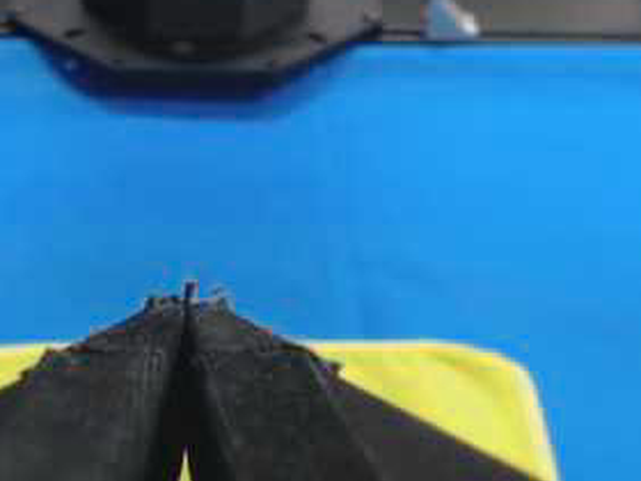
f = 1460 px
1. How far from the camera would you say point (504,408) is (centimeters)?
55.0 centimeters
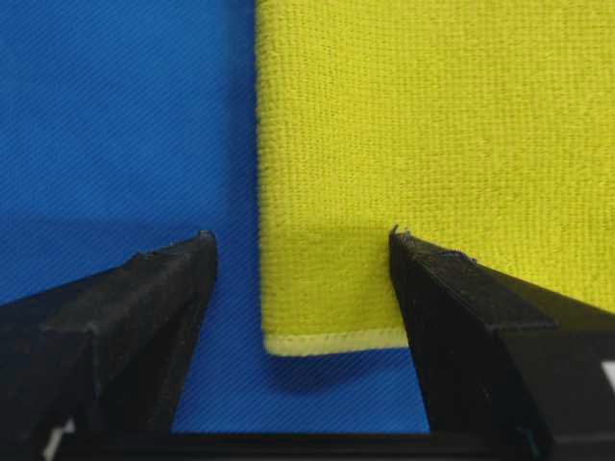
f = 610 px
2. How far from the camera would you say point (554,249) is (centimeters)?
16.1 centimeters
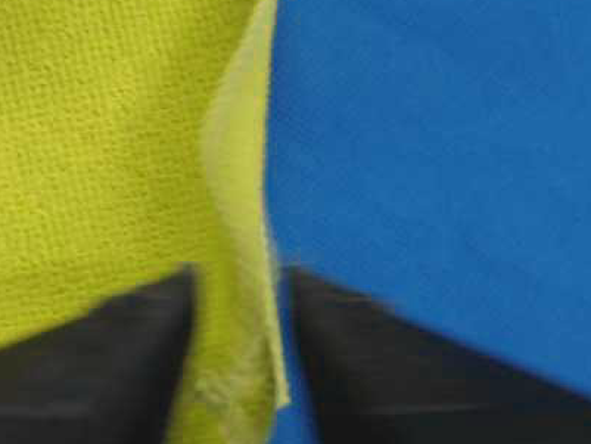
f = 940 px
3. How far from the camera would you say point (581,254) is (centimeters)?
19.7 centimeters
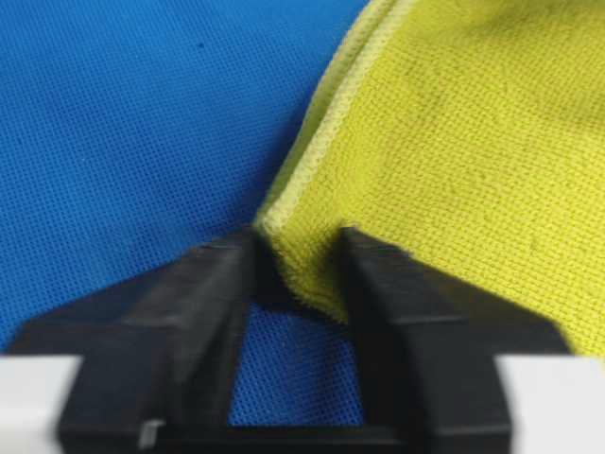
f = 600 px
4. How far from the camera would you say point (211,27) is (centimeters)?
16.2 centimeters
